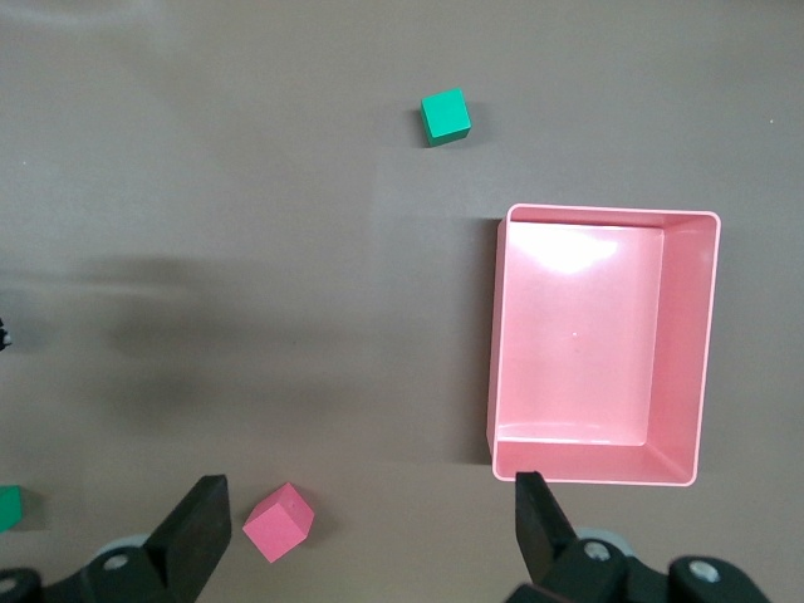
- If the pink bin at 604,292 were pushed directly away from the centre of the photo, which way would it move in the image, right or left?
- Right.
- Which side of the image has the pink bin at 604,292 in it, right or left?
- Right.
